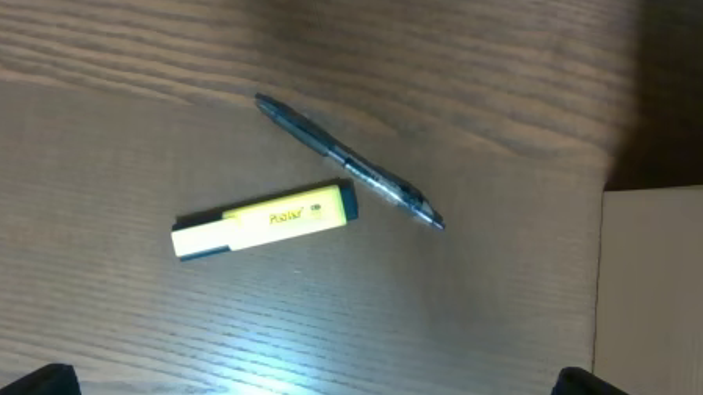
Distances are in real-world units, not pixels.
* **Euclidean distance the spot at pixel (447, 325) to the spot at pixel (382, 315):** 43 mm
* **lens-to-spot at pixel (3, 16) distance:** 315 mm
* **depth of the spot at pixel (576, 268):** 344 mm
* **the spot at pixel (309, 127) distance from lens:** 324 mm
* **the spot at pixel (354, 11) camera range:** 333 mm
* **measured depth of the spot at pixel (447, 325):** 337 mm
